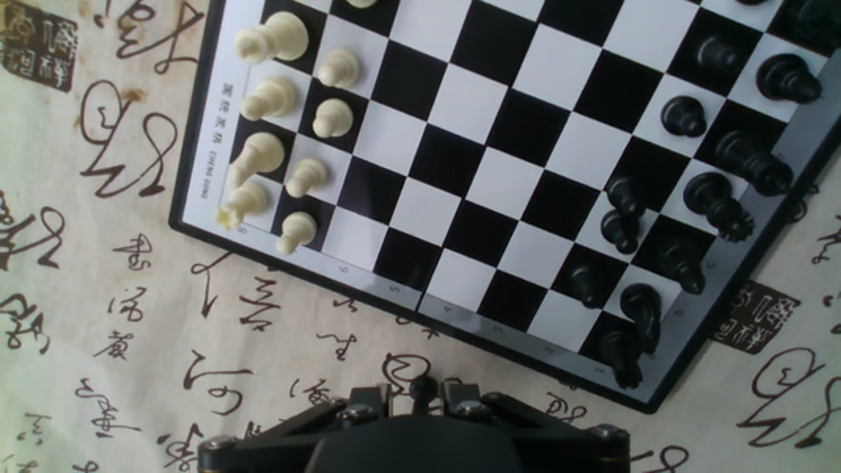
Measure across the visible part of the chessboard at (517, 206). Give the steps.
Actual size ≈ 23.6 cm
Edges: (172, 206), (793, 206)
Apparent size = 793 - 172 = 621 px
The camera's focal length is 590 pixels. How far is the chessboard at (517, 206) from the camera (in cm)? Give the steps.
Distance from the camera = focal length * actual size / apparent size = 590 * 23.6 / 621 = 22.4 cm
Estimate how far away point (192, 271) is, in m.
0.272
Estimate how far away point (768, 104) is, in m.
0.197
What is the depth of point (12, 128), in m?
0.256
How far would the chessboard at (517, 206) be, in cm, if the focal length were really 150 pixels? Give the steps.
Distance from the camera = focal length * actual size / apparent size = 150 * 23.6 / 621 = 5.7 cm
